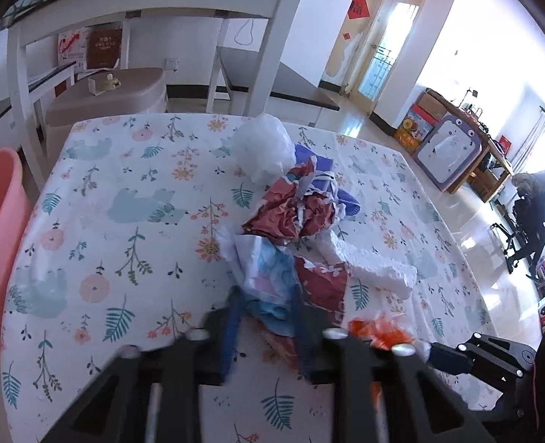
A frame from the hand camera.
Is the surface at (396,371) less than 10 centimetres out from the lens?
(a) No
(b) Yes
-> b
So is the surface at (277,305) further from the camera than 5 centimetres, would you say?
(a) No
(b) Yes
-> b
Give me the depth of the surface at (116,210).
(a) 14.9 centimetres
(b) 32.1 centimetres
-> a
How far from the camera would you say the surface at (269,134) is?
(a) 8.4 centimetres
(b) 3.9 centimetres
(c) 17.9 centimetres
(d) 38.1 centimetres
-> c
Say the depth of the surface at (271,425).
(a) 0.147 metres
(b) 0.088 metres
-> b
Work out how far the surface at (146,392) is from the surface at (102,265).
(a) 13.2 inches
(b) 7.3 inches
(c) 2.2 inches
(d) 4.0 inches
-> d
